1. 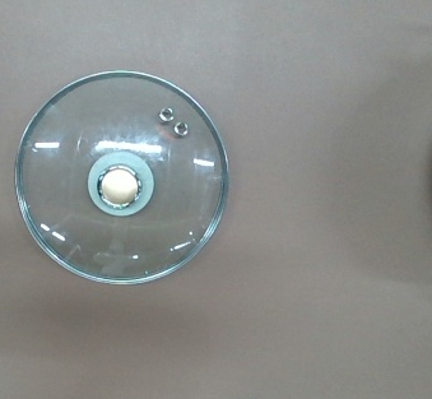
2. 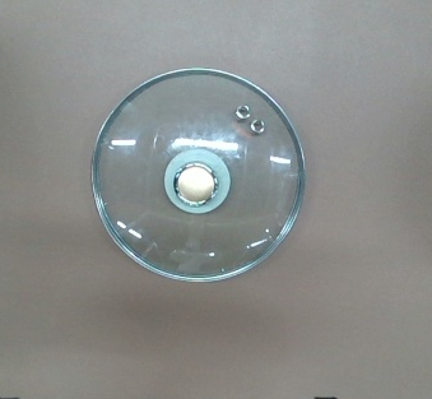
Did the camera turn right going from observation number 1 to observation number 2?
no

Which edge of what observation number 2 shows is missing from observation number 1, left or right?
left

